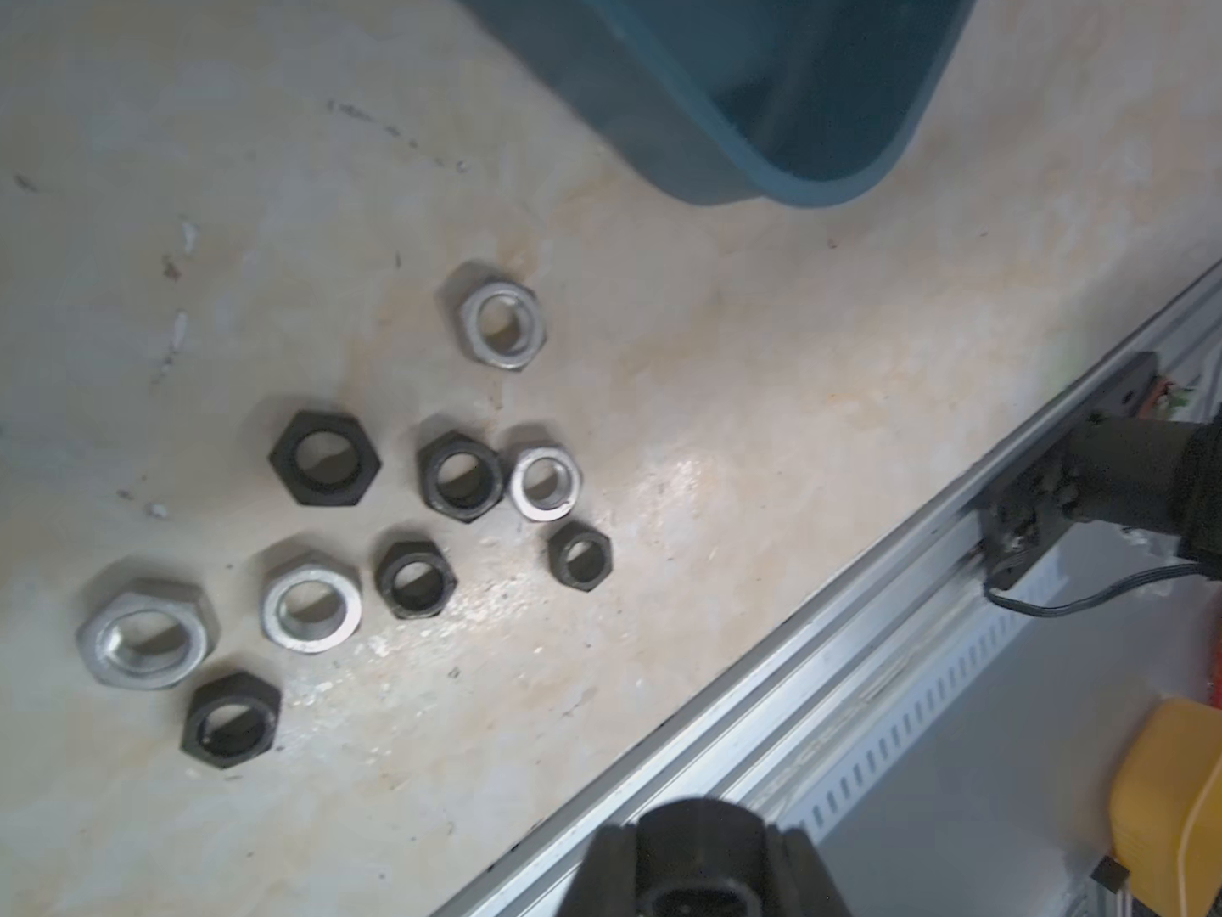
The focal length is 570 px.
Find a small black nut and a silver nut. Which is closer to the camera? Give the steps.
Small black nut: at (417, 599), depth ≈ 17.9 cm
Silver nut: at (146, 638), depth ≈ 14.8 cm
Compare the depths: 14.8 < 17.9
Closer: silver nut
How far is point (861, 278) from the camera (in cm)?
25.3
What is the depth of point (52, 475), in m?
0.135
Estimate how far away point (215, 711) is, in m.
0.160
